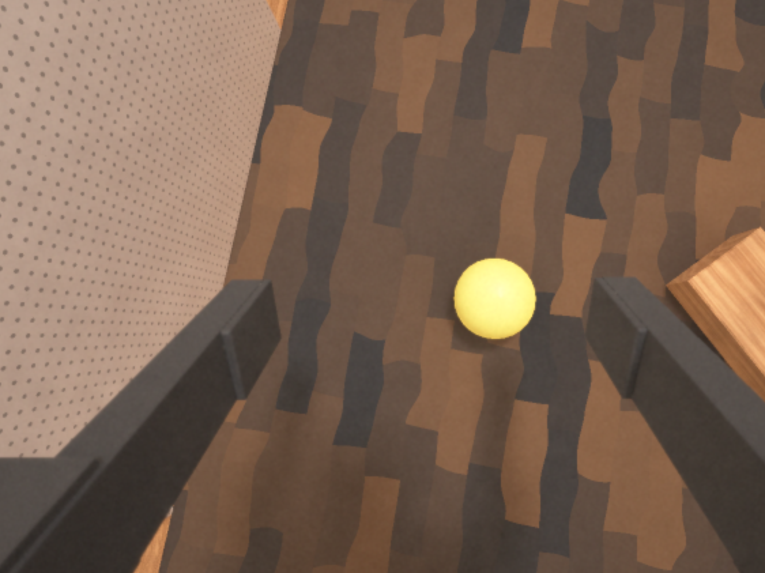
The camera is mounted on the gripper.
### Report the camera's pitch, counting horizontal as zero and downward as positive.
81 deg

